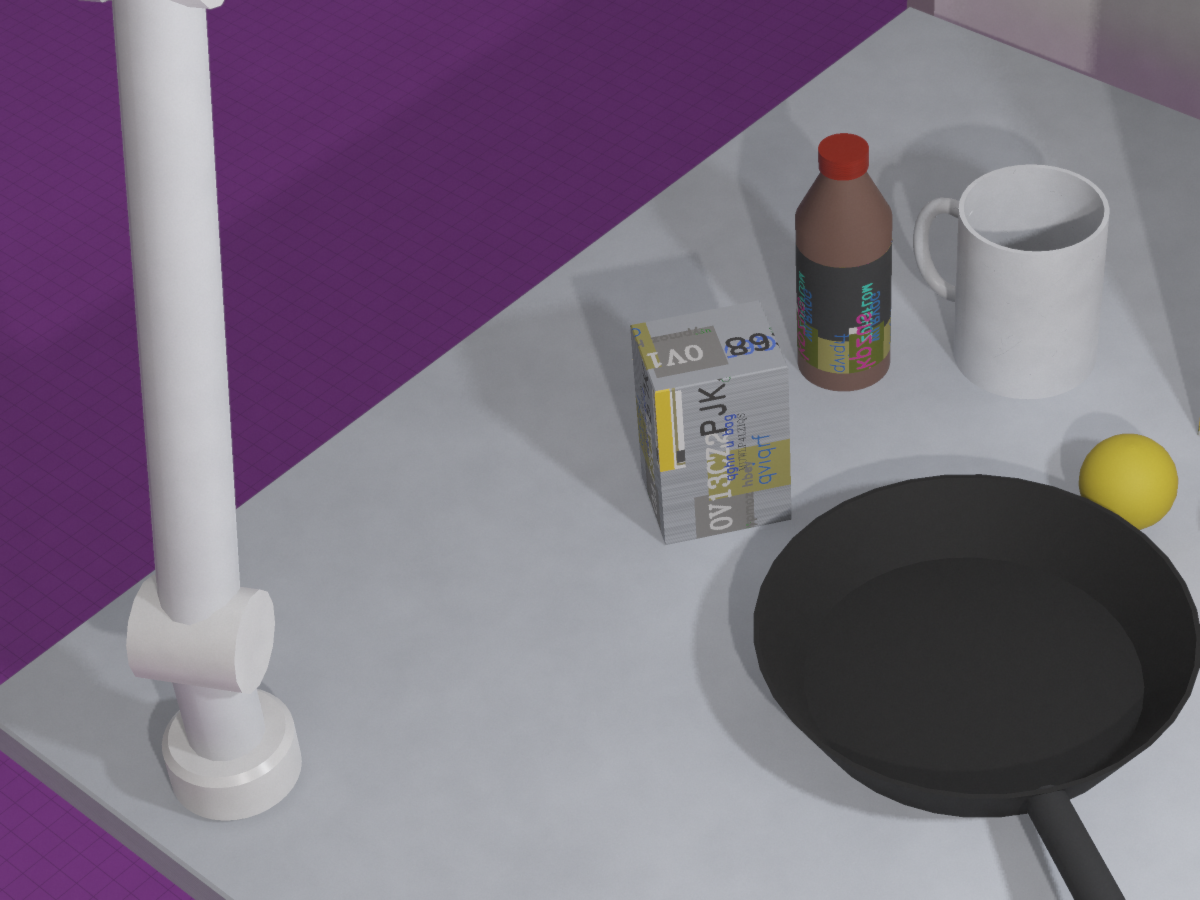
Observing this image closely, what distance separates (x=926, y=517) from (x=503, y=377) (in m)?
0.308

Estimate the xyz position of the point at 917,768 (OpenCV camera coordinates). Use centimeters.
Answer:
(16.9, 17.0, 131.4)

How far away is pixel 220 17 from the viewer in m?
3.489

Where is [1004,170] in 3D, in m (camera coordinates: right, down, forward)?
(0.249, -0.172, 1.516)

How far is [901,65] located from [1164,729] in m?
0.691

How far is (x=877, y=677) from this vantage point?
1363mm

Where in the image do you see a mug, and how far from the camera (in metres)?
(1019, 294), 1.476 metres

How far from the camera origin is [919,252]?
1.558 meters

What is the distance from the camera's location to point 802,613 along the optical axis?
4.545 feet

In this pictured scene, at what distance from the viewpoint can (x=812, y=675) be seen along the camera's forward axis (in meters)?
1.368

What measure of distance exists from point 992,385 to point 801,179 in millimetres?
256

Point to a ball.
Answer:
(1130,478)

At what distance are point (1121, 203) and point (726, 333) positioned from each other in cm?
39.7

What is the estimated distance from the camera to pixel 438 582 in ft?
4.747

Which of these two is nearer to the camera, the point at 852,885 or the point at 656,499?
the point at 852,885

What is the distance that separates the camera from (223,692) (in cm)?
127.7

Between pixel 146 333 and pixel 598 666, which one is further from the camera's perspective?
pixel 598 666

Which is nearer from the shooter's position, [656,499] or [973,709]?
[973,709]

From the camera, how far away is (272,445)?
280.9 centimetres
